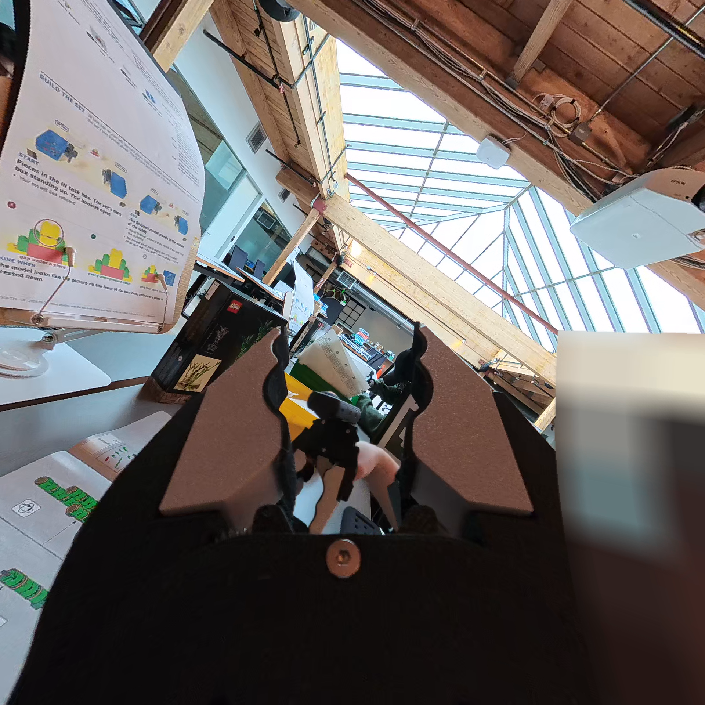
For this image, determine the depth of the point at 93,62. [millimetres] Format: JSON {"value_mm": 332}
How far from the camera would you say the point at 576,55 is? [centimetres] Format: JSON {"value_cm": 201}
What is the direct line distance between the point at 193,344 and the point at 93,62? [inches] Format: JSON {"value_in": 15}
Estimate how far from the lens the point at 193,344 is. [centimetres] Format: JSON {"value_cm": 57}
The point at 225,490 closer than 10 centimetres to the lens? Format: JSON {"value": true}
